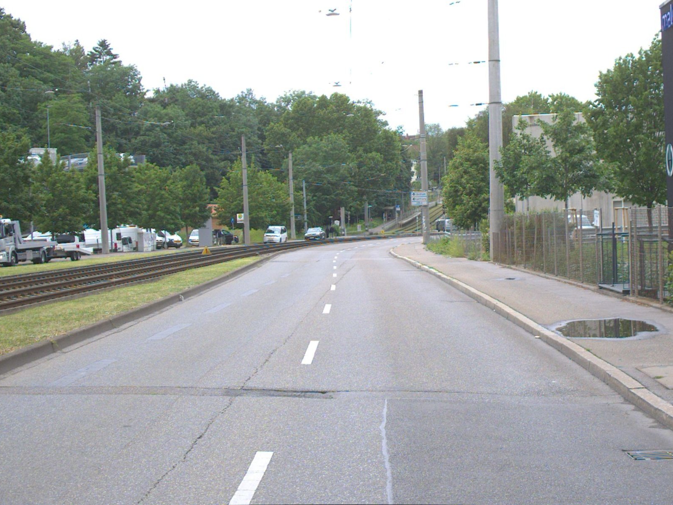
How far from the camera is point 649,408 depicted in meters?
12.5

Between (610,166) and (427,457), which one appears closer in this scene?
(427,457)

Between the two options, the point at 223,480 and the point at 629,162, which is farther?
the point at 629,162

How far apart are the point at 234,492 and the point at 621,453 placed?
307 cm

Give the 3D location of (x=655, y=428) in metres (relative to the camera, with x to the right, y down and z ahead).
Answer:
(2.52, 1.38, 11.38)

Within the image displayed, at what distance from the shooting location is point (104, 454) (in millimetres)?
9835

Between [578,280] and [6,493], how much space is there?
26.2m

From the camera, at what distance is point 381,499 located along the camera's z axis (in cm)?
822

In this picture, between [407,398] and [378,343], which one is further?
[378,343]

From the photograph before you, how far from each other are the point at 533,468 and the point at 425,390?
4.20 meters

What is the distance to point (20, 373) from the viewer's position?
1493 centimetres

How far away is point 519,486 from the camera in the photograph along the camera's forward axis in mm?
8601

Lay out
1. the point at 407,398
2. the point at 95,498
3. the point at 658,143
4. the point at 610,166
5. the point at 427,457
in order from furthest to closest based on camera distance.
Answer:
the point at 658,143 > the point at 610,166 > the point at 407,398 > the point at 427,457 > the point at 95,498

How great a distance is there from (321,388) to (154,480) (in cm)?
499

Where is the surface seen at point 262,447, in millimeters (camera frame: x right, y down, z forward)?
(-516, 1354, 10089)

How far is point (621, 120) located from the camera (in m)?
57.3

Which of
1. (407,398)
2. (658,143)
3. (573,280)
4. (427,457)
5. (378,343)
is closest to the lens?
(427,457)

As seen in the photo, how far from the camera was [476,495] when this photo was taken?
8.33 m

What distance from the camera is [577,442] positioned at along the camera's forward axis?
10.6 metres

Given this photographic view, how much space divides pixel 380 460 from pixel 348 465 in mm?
222

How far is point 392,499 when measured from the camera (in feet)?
27.1

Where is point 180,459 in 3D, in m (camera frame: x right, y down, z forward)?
(-1.04, 1.37, 9.60)

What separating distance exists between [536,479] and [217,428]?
3.05m
